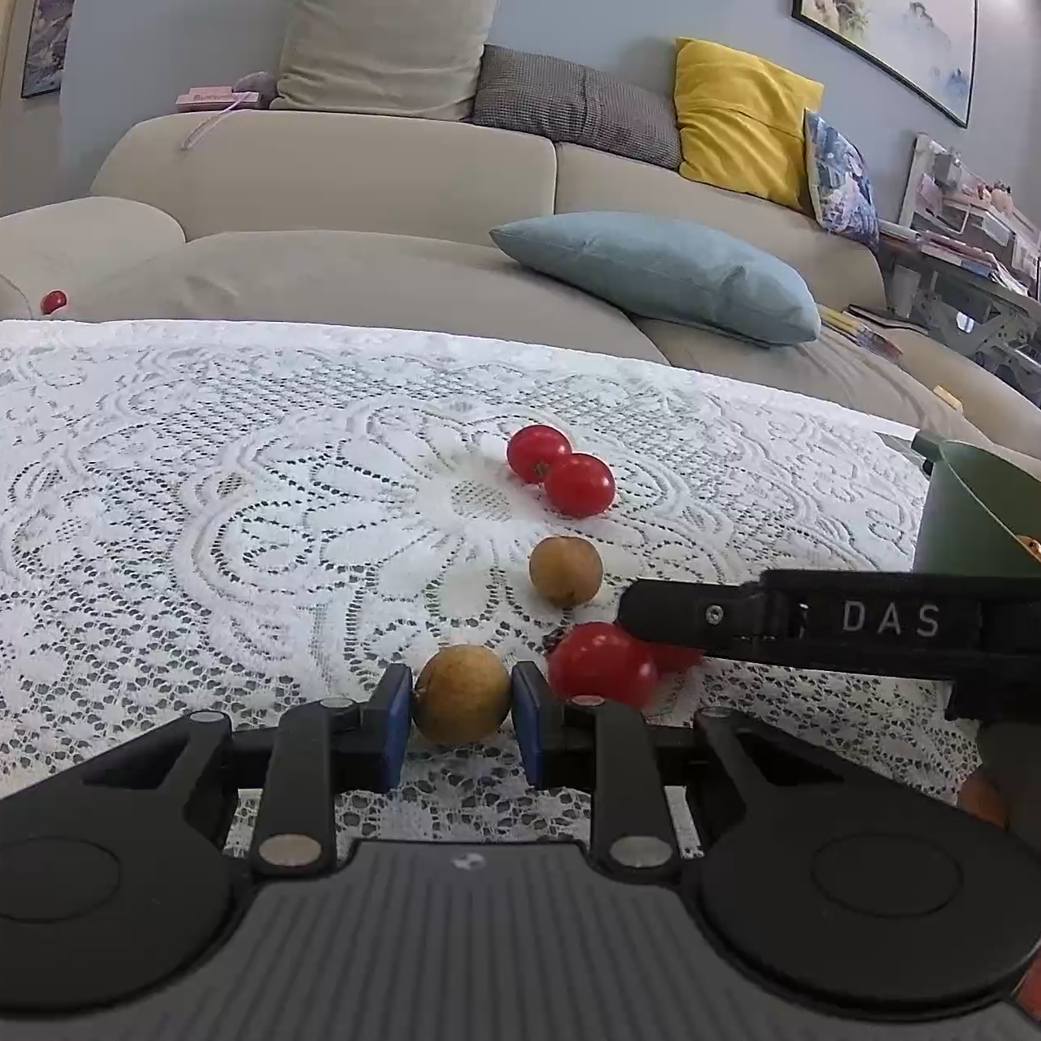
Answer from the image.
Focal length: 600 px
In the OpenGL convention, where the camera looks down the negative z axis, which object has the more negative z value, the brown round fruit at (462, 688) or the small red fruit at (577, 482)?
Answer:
The small red fruit.
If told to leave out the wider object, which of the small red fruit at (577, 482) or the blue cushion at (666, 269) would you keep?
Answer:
The small red fruit.
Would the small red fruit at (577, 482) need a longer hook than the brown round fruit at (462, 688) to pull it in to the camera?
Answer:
Yes.
